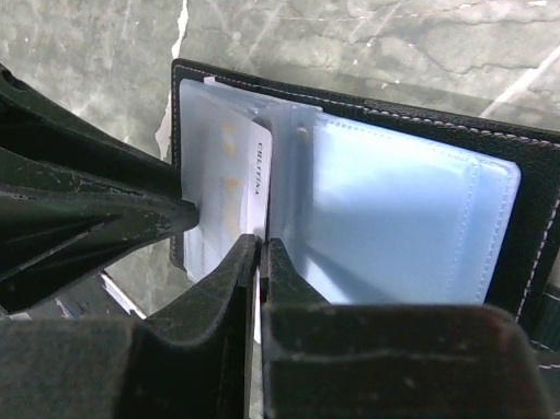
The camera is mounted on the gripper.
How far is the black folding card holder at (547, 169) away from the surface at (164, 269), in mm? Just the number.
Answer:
194
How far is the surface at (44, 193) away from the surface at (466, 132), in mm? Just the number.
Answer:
123
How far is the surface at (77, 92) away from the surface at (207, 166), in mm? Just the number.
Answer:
137
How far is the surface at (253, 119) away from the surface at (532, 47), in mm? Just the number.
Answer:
80
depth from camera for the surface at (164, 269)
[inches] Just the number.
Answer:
9.4
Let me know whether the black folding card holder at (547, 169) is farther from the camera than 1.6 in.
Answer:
yes
